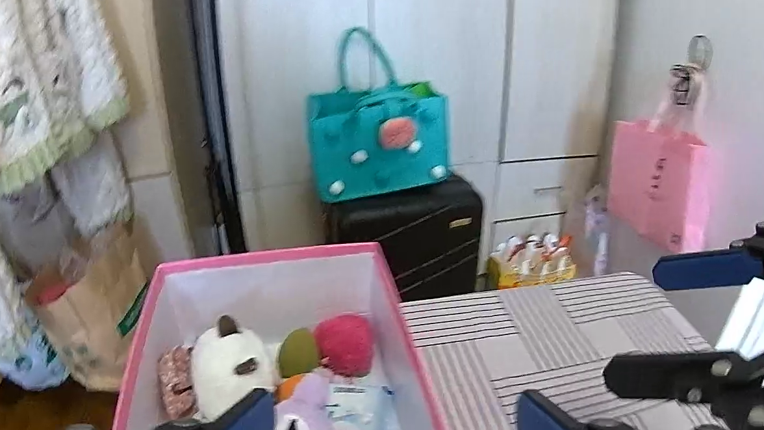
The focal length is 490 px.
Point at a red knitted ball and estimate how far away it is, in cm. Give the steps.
Pixel: (346, 336)
Opposite edges: (319, 349), (373, 343)
Size in the image = √((373 - 319)² + (349 - 343)²) = 54 px
Physical size ≈ 5.0 cm
Depth = focal length × physical size / size in the image = 490 × 5.0 / 54 = 45.4 cm
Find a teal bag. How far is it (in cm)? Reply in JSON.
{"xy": [382, 139], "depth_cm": 94.6}
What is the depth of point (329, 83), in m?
1.041
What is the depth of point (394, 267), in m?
1.090
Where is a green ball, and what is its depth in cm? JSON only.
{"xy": [299, 354], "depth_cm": 42.5}
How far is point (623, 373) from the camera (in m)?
0.169
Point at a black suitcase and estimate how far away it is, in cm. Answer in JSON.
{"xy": [429, 230], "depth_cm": 106.3}
